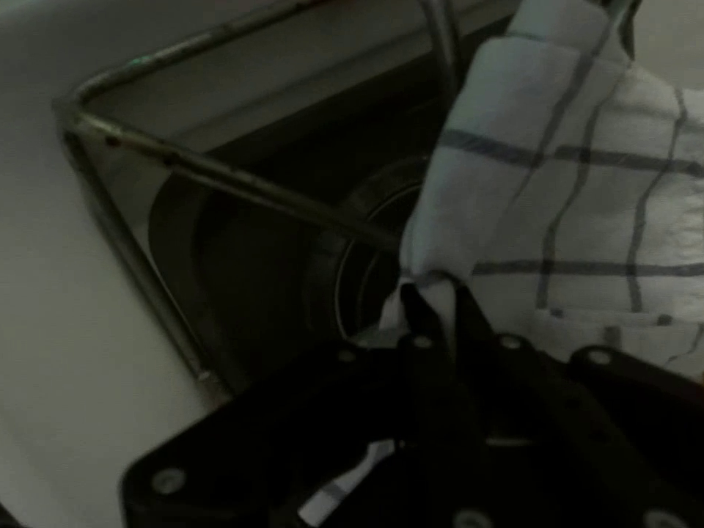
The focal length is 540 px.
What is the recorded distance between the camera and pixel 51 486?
18.4cm

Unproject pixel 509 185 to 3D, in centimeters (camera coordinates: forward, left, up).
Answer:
(15.5, -4.5, 2.2)

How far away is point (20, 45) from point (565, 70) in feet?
0.48

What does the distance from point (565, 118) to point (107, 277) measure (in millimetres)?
149

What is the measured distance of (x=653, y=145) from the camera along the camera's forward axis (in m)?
0.18

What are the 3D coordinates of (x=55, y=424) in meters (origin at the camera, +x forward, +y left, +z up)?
(0.178, 0.100, -0.054)

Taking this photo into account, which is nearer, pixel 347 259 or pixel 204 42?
pixel 204 42

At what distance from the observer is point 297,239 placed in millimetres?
214

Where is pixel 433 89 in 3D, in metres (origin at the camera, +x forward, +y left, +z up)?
(0.219, -0.033, 0.071)

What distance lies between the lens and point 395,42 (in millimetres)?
197

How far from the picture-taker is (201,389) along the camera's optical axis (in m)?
0.20

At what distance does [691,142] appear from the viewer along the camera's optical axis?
0.18 metres

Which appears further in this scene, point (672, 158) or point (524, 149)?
point (672, 158)

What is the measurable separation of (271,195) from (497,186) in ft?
0.21

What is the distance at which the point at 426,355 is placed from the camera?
4.79 inches

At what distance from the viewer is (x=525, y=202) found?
174 mm

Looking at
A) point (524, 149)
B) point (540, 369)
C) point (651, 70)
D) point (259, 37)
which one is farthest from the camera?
point (651, 70)

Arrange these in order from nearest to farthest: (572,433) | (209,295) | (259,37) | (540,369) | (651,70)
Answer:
(572,433) → (540,369) → (259,37) → (209,295) → (651,70)

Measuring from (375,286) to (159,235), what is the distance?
0.301ft

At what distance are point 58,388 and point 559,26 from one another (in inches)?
7.41

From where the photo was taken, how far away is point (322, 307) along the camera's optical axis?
0.22 meters

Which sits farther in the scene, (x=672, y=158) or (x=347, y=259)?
(x=347, y=259)

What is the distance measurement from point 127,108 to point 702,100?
18.7 cm
